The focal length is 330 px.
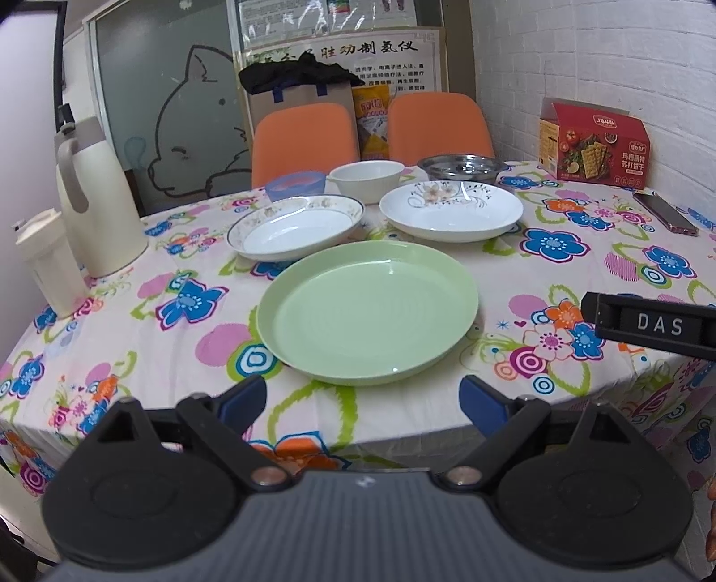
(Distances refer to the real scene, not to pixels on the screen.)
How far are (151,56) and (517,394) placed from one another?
6.363ft

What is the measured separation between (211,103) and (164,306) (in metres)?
1.45

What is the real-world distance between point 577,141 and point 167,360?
0.71 meters

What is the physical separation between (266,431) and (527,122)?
1211 mm

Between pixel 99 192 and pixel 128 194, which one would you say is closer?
pixel 99 192

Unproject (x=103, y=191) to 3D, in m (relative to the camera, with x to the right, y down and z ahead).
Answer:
(-0.403, -0.161, 0.364)

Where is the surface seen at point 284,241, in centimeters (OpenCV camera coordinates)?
(-10.7, -7.0, 40.7)

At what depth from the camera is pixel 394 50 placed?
3.889 feet

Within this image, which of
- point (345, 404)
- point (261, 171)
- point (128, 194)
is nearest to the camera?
point (345, 404)

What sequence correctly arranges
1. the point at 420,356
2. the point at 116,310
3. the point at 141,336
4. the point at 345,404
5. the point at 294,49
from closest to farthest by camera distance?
1. the point at 345,404
2. the point at 420,356
3. the point at 141,336
4. the point at 116,310
5. the point at 294,49

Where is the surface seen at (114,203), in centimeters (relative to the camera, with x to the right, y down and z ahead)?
(-39.6, -14.6, 39.0)

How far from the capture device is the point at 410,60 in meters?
1.22

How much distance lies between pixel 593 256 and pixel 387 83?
1.35m

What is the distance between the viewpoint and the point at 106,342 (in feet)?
0.90

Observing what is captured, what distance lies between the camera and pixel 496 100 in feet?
3.73

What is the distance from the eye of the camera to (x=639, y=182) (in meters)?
0.49

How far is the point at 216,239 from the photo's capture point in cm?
45.3

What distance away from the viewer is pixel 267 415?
20.3 centimetres

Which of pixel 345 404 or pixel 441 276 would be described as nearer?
pixel 345 404

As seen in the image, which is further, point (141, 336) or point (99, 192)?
point (99, 192)

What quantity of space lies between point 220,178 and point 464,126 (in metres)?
1.21

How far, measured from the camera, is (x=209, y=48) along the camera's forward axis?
110.2cm

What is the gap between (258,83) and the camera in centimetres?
108.5
